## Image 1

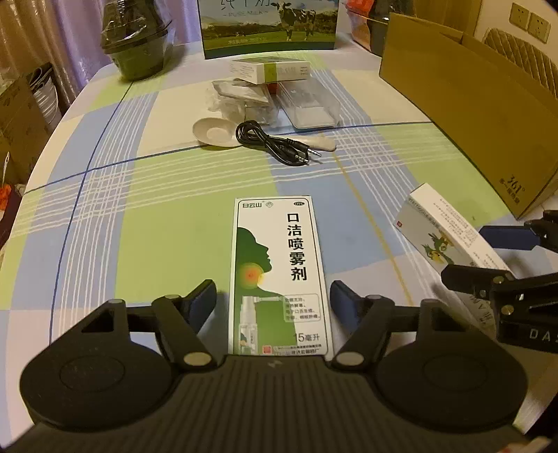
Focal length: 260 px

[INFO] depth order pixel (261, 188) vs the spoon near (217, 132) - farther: the spoon near (217, 132)
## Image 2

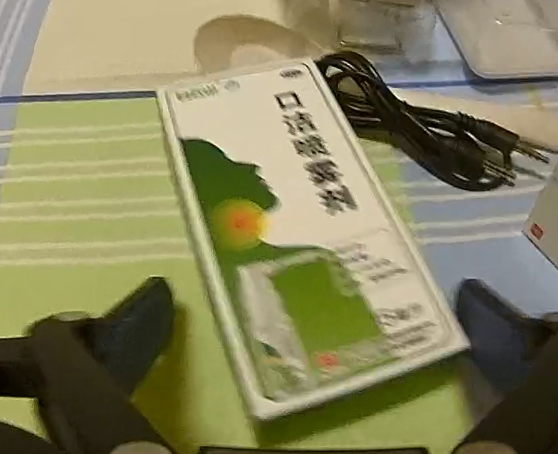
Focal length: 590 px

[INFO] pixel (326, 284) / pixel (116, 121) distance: 11.0 cm
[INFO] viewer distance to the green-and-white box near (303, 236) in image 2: 15.9 cm
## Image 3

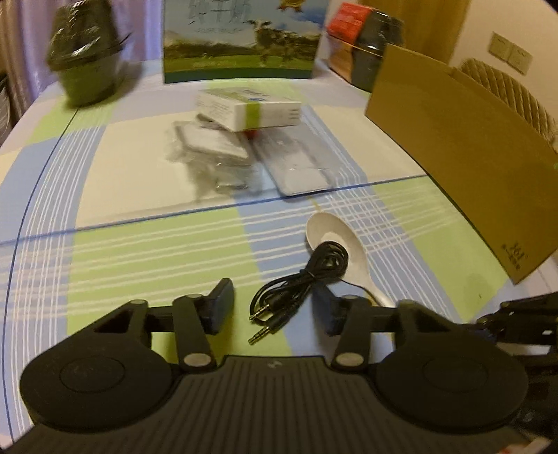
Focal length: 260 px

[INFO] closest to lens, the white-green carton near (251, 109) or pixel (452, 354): pixel (452, 354)
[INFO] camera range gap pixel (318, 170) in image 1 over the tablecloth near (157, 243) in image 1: 4.9 cm
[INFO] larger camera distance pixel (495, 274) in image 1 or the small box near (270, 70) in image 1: the small box near (270, 70) in image 1
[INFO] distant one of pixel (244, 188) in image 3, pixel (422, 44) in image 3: pixel (422, 44) in image 3
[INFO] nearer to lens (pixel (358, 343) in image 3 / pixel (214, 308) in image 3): pixel (358, 343) in image 3
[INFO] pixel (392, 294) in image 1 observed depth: 17.1 cm
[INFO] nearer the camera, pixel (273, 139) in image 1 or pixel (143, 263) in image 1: pixel (143, 263) in image 1
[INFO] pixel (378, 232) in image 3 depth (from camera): 22.1 cm
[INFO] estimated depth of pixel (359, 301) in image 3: 10.1 cm
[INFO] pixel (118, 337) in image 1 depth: 6.1 cm
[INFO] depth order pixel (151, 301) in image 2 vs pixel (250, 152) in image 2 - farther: pixel (250, 152) in image 2
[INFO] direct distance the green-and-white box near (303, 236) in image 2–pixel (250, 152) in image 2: 3.1 cm
